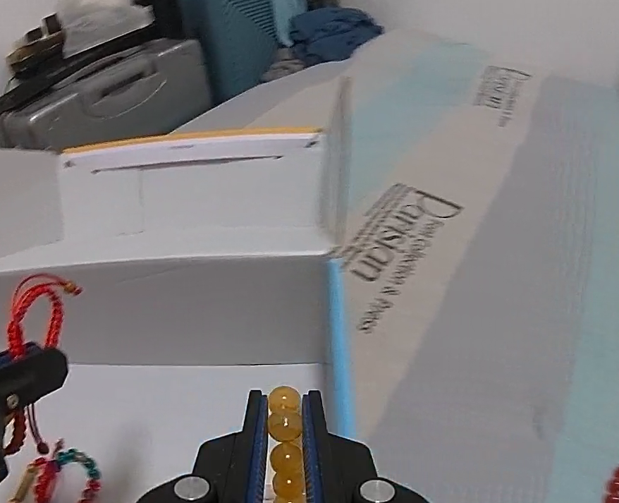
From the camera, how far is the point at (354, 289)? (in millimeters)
426
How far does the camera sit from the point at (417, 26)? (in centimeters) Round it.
107
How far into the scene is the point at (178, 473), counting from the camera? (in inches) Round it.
11
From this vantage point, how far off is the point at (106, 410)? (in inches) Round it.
13
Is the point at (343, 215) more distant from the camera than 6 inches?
Yes.
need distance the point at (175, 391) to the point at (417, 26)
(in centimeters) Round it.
113
